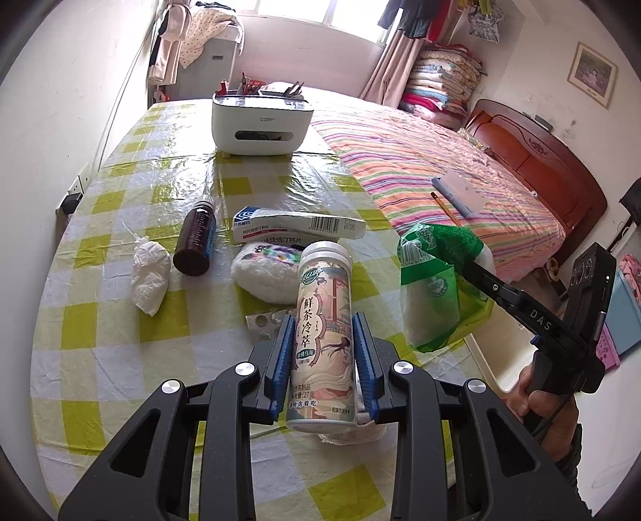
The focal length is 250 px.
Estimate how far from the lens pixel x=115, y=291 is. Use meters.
0.21m.
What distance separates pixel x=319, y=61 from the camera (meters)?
2.00m.
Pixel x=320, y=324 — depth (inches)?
4in.
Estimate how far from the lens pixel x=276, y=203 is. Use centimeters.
38cm.
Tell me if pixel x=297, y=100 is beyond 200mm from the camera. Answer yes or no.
Yes.
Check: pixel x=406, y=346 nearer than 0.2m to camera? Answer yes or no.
No.
